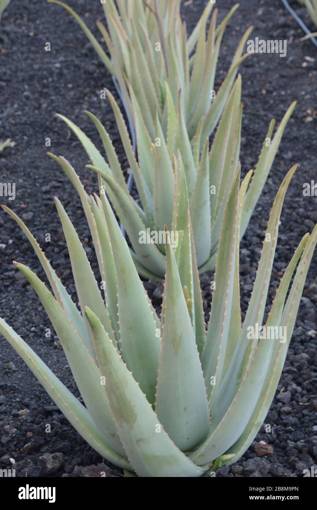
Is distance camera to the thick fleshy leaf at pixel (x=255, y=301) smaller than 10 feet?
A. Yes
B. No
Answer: A
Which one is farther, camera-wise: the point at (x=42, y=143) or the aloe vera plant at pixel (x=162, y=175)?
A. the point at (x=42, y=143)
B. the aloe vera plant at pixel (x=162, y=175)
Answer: A
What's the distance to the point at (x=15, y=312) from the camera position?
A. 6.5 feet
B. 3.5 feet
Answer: A
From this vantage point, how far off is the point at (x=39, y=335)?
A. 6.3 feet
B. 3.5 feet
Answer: A
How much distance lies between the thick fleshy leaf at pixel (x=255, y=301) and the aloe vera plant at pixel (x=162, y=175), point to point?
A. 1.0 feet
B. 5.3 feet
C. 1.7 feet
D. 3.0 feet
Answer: C
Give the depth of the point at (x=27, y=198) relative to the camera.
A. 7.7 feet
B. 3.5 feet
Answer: A
